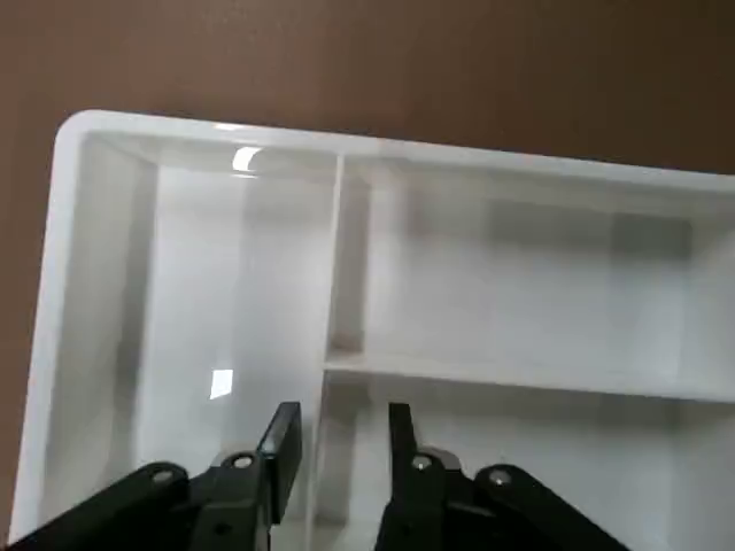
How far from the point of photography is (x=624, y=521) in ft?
0.562

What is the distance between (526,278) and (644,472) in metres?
0.089

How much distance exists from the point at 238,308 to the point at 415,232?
0.073m

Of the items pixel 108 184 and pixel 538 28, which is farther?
pixel 538 28

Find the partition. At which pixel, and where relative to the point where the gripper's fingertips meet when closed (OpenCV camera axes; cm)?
(484, 297), offset (5.2, -4.4, 1.6)

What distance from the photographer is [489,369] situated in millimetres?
169

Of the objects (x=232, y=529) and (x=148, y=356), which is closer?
(x=232, y=529)

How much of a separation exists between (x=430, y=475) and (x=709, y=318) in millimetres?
131

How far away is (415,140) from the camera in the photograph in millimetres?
174

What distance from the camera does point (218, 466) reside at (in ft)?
0.355

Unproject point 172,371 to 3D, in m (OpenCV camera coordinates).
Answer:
(-0.074, 0.034, 0.166)

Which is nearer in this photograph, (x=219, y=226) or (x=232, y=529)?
(x=232, y=529)

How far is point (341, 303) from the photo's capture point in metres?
0.170

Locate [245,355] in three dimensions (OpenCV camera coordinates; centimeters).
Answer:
(-4.7, 2.8, 16.8)

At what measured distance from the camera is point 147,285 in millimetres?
166

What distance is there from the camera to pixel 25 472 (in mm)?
134

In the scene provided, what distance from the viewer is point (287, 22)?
0.567 ft

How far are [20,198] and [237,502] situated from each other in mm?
154
